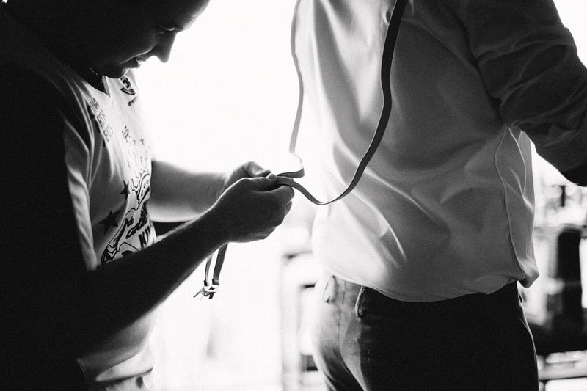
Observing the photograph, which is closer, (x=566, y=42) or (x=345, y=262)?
(x=566, y=42)

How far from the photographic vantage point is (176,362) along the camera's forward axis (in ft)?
6.97

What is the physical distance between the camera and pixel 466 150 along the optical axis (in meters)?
0.70

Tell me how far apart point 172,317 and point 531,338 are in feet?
5.35

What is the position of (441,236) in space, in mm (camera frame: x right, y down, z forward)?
(209, 58, 708)

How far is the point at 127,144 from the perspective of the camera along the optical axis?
0.75 meters

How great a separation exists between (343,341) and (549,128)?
1.41ft

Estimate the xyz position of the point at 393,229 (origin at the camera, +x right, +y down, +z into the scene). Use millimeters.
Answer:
(147, 51, 736)

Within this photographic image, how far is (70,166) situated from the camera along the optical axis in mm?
557

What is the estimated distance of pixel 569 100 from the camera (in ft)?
2.01

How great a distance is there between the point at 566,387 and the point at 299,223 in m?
1.42

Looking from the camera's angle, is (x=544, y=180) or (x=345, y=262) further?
(x=544, y=180)

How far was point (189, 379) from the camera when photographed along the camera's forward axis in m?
2.15

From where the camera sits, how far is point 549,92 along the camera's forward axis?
614mm

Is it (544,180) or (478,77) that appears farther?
(544,180)

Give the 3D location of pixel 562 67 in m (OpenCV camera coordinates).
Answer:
(0.33, -0.16, 0.61)

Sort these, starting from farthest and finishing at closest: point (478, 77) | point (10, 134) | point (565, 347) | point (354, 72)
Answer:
point (565, 347) > point (354, 72) > point (478, 77) > point (10, 134)

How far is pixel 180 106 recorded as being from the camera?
1.92m

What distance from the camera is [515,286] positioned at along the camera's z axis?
75cm

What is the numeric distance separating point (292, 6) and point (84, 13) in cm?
142

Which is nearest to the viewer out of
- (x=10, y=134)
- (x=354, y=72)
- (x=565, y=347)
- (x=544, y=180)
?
(x=10, y=134)

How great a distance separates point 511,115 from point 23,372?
0.68m

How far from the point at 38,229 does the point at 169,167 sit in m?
0.42
